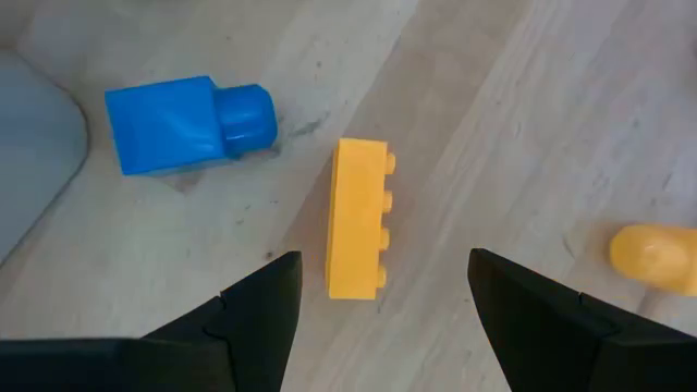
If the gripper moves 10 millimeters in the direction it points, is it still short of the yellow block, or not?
yep

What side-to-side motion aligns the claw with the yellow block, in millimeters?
8 millimeters left

